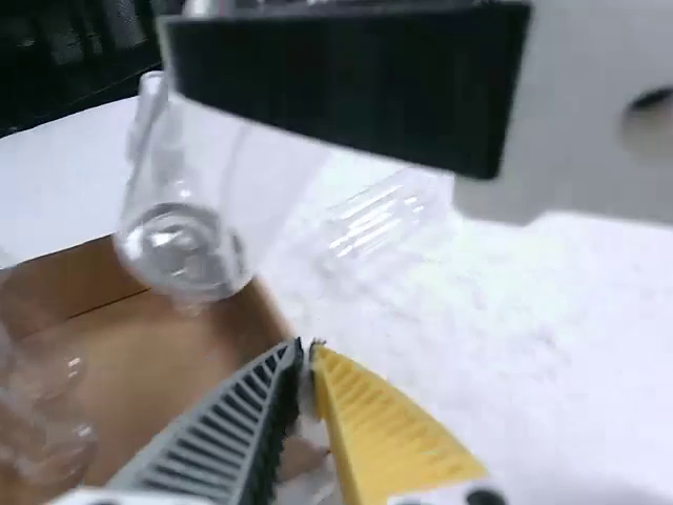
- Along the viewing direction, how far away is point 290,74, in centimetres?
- About 7.0 cm
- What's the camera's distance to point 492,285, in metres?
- About 0.293 m
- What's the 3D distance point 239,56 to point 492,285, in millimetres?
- About 253 mm
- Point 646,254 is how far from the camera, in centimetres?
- About 30.8 cm
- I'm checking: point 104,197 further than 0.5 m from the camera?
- No
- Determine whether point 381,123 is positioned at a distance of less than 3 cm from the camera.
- No
